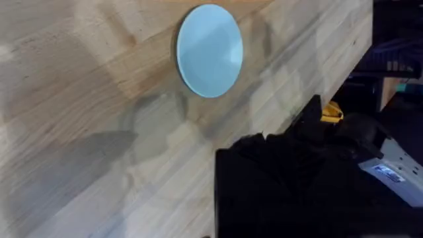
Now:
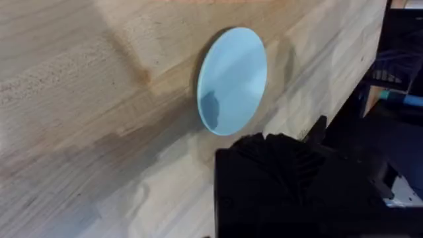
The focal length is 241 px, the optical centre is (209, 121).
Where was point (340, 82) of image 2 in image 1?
[331, 64]
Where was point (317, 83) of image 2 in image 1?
[303, 62]
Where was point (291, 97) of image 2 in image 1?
[275, 72]
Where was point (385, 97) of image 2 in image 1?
[403, 89]
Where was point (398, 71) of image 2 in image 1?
[408, 60]
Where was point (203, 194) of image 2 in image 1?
[196, 152]
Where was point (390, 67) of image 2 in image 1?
[399, 56]
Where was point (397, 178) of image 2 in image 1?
[386, 139]
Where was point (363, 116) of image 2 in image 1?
[380, 109]
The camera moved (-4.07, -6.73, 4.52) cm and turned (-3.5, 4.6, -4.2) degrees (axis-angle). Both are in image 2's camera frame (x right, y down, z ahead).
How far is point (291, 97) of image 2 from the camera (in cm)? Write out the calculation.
Match in image 1: (275, 72)
Lens distortion: small
Corrected for the turn = (275, 72) rotated by (3.5, -4.6, 4.2) degrees = (259, 62)
Disparity in y = 62 - 97 = -35 px
Pixels from centre = 62 - 121 = -59 px
Depth = (focal length * move down - pixels from centre * move ahead) / disparity = (241 * (-6.73) - (-59) * 4.52) / (-35) = (-1621.93 - (-266.68)) / (-35) = -1355.25 / (-35) = 38.7 cm
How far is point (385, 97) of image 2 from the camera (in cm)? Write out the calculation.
Match in image 1: (403, 89)
Lens distortion: small
Corrected for the turn = (403, 89) rotated by (3.5, -4.6, 4.2) degrees = (377, 89)
Disparity in x = 377 - 385 = -8 px, too small to triangulate
Depth by eye ~ 204.5 cm
